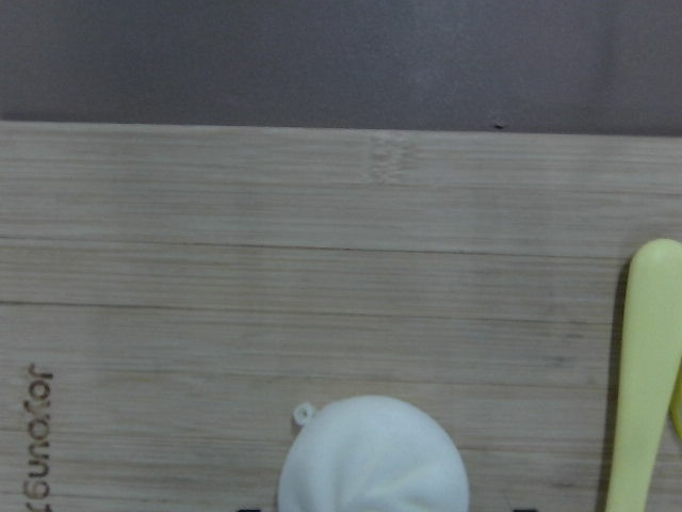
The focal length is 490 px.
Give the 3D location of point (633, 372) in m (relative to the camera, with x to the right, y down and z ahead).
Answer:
(0.096, 0.039, 0.162)

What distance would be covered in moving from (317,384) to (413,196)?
0.240 feet

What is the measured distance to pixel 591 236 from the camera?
16.9 cm

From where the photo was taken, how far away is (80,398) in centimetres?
17.2

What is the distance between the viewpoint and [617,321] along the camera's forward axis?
16.9cm

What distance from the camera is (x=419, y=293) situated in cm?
17.0

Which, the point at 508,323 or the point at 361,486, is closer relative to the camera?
the point at 361,486

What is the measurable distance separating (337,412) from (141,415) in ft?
0.234

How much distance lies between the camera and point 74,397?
17.2 cm

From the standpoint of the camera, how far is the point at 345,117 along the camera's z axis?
0.184 m

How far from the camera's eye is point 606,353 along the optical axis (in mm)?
169

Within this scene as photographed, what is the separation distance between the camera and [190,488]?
17.2 cm

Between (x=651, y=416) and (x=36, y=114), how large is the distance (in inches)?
9.56

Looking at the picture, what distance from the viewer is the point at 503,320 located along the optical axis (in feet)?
0.557

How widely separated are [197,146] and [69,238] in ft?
0.180

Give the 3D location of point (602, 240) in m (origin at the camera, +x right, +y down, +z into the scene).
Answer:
(0.089, -0.005, 0.169)

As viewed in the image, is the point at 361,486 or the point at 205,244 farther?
the point at 205,244

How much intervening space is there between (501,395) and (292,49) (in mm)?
146

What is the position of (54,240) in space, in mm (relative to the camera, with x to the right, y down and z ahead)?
(-100, -5, 172)

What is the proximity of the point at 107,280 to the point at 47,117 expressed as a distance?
2.68 inches
